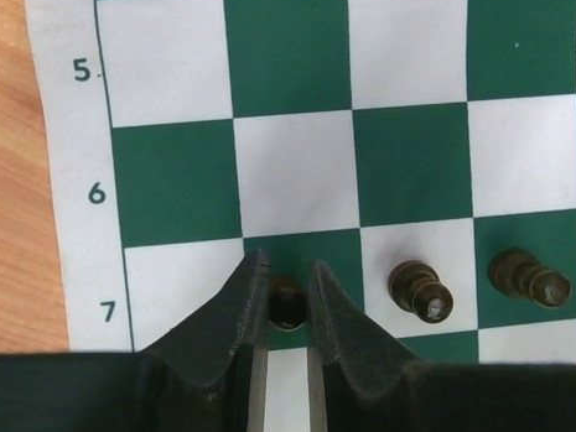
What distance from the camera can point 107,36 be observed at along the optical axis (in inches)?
6.25

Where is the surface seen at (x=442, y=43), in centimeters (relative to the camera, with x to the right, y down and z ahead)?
(4.8, -5.4, 16.5)

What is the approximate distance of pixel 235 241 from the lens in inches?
6.61

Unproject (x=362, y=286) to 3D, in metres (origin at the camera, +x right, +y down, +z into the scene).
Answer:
(0.024, 0.023, 0.172)

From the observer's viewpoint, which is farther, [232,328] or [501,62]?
[501,62]

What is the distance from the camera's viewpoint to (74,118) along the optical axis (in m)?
0.161

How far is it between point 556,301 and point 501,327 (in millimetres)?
31

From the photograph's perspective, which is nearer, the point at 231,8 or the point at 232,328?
the point at 232,328

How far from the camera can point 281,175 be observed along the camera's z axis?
166 millimetres

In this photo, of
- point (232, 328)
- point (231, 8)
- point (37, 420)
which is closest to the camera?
point (37, 420)

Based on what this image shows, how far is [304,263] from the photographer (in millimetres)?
170

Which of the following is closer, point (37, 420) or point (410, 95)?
point (37, 420)

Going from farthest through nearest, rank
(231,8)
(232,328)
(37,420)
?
1. (231,8)
2. (232,328)
3. (37,420)

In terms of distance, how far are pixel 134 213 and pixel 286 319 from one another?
0.187ft

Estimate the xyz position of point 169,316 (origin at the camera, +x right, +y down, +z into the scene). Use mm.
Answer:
(-37, 31, 169)

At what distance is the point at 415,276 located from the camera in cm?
16.0

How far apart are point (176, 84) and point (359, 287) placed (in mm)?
85

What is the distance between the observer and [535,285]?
0.494 feet

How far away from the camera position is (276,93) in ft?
0.537

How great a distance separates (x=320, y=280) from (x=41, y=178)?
0.096 metres

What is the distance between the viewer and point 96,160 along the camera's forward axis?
16.3 centimetres

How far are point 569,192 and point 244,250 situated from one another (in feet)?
0.350

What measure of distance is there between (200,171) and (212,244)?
2.3cm
